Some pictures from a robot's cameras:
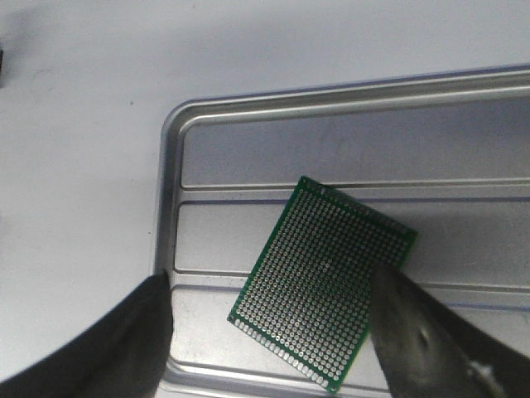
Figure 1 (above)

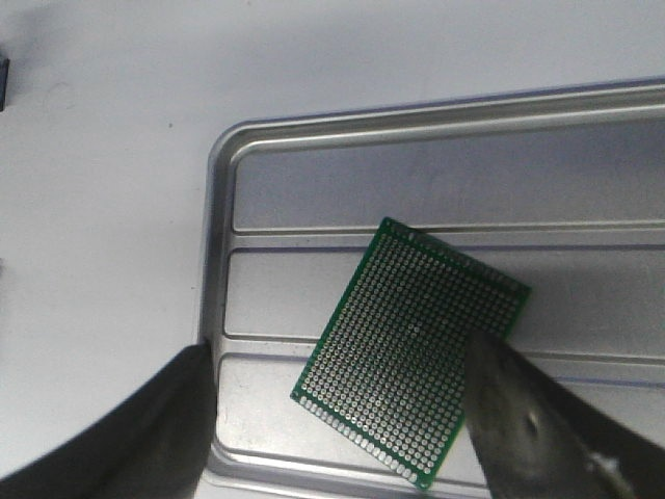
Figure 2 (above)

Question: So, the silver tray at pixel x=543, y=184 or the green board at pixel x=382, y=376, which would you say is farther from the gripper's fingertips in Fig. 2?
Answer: the silver tray

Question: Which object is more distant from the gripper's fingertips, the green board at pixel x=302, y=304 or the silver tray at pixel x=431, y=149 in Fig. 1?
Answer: the silver tray

